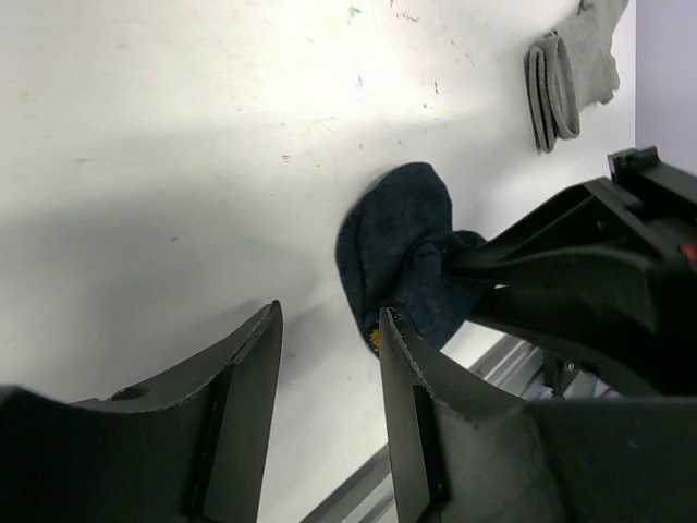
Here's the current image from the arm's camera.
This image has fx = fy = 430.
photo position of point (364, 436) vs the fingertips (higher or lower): Lower.
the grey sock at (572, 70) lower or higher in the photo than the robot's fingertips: Higher.
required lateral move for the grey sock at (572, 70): Right.
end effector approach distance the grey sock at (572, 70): 0.262 m.
